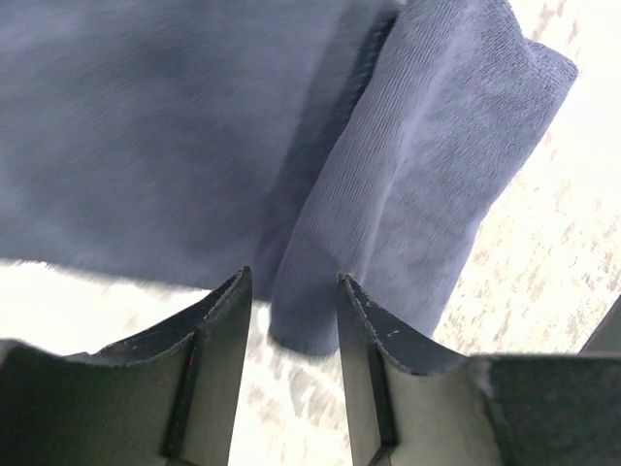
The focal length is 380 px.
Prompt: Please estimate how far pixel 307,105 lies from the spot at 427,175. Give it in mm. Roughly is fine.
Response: Approx. 59 mm

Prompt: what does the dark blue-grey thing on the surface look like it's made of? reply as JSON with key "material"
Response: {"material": "fabric"}

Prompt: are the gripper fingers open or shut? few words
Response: open, with a gap between

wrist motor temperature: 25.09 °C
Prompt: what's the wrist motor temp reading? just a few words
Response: 25.09 °C

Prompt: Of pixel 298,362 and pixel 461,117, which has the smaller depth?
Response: Pixel 461,117

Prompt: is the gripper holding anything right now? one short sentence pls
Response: No, the jaws are open with nothing gripped between them.

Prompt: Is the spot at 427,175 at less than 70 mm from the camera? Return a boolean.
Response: False

